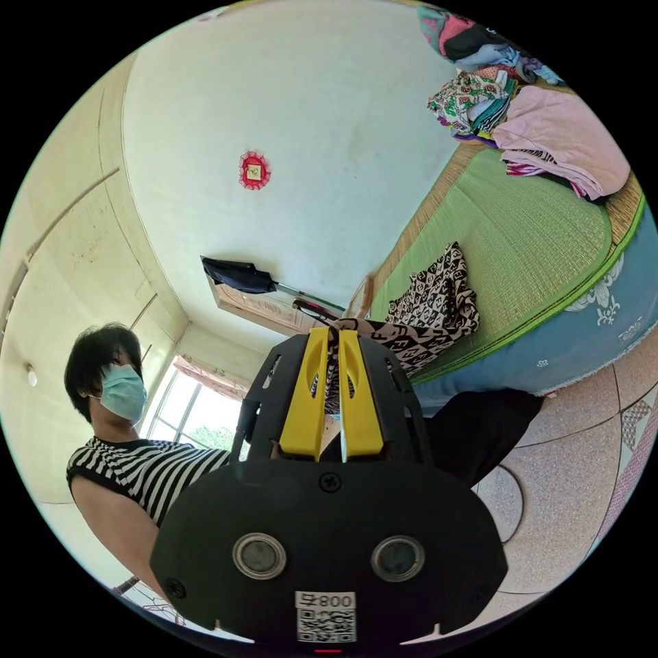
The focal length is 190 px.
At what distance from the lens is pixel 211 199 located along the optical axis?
120.1cm

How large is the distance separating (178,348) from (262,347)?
1.79 m

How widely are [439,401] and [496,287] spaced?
0.34 meters

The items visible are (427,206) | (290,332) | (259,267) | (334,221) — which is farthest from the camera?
(290,332)

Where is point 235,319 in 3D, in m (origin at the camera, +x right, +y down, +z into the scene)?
(-1.519, -0.271, 2.808)

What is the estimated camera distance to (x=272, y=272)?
5.932ft

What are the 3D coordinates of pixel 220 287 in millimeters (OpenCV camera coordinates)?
(-1505, -657, 2301)

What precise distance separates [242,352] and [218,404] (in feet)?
3.69

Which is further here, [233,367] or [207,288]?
[233,367]

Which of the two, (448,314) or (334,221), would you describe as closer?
(448,314)

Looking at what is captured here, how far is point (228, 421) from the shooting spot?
121.45 inches

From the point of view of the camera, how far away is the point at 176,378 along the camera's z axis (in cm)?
308.0

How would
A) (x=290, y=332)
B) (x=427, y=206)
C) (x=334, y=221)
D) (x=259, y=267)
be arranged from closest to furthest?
(x=427, y=206) → (x=334, y=221) → (x=259, y=267) → (x=290, y=332)

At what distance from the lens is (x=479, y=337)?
1.076 ft

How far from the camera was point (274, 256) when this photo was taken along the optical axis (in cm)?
163.5

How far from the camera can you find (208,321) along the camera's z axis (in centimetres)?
316.0

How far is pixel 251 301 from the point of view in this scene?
235.8 centimetres

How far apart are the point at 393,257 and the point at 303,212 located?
2.358 ft

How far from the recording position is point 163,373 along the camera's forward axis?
112.43 inches

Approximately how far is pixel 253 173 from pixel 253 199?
0.683 ft

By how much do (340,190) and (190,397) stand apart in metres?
4.11

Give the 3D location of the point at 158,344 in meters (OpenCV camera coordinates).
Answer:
(-3.119, 0.150, 2.626)

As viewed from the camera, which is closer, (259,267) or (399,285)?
(399,285)
